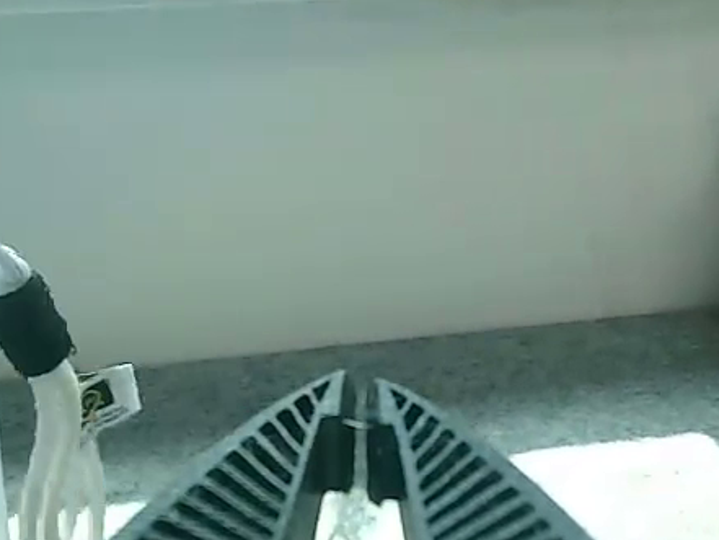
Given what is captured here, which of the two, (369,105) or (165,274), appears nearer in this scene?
(369,105)

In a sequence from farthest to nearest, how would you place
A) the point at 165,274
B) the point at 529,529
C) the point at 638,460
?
1. the point at 165,274
2. the point at 638,460
3. the point at 529,529

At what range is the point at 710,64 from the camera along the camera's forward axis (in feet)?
1.540

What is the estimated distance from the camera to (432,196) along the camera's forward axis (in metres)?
0.501

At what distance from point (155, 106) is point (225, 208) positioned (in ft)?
0.253

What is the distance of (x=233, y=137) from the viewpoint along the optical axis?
47.3 cm

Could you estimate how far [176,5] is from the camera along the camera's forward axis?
404 mm

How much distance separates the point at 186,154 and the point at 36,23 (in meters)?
0.109

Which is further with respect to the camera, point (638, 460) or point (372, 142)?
point (372, 142)

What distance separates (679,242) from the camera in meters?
0.532

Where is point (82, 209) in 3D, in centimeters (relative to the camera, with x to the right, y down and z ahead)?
(-17.8, -3.9, 48.9)

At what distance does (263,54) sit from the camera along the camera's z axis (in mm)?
450

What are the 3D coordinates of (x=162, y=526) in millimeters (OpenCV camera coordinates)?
(-25, 32, 96)

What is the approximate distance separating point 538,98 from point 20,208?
341mm

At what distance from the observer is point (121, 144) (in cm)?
47.0

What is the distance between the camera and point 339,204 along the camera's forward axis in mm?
499

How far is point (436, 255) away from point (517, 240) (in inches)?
2.36

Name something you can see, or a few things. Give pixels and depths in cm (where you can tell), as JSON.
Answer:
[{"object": "black band", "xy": [30, 327]}, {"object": "plain white wall", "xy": [442, 155], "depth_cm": 48.8}]
